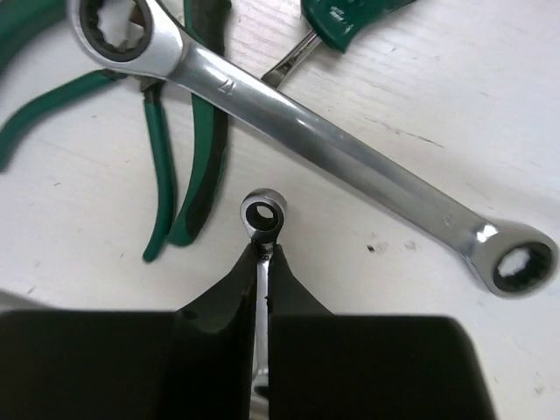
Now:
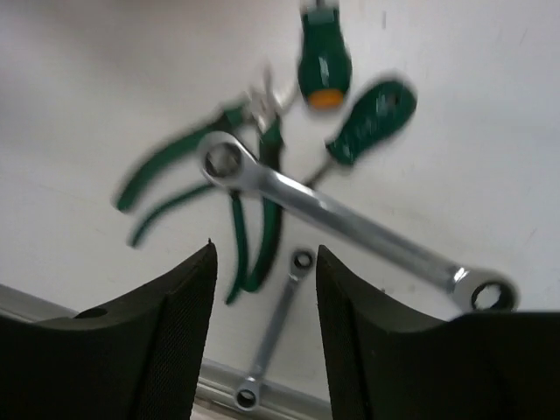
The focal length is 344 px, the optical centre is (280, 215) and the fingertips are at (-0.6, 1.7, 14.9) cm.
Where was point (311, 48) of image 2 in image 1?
out of view
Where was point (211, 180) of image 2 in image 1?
[102, 61]
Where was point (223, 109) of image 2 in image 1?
out of view
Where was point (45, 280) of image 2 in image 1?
out of view
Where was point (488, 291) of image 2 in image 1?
[516, 255]
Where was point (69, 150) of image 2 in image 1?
out of view
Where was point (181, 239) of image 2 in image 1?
[69, 163]
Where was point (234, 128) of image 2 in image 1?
out of view
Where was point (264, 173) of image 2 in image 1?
[191, 48]
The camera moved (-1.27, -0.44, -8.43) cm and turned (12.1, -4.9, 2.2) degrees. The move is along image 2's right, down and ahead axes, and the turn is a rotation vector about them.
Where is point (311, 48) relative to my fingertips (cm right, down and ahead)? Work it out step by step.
In image 1: out of view, so can't triangulate
Depth by eye ≈ 20.3 cm
Right of the camera = (x − centre x) × depth / focal length = (311 − 280) × 20.3 / 344 = 1.8 cm
Down from the camera = (y − centre y) × depth / focal length = (48 − 215) × 20.3 / 344 = -9.9 cm
Offset = (right, down, depth) − fingertips = (1.8, -9.9, 20.3) − (-0.6, 1.7, 14.9) = (2.4, -11.6, 5.4) cm
Between the fingers? no
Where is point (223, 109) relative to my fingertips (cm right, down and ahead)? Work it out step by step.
In image 1: out of view, so can't triangulate
Depth by eye ≈ 23.4 cm
Right of the camera = (x − centre x) × depth / focal length = (223 − 280) × 23.4 / 344 = -3.9 cm
Down from the camera = (y − centre y) × depth / focal length = (109 − 215) × 23.4 / 344 = -7.2 cm
Offset = (right, down, depth) − fingertips = (-3.9, -7.2, 23.4) − (-0.6, 1.7, 14.9) = (-3.3, -8.9, 8.5) cm
Between the fingers? no
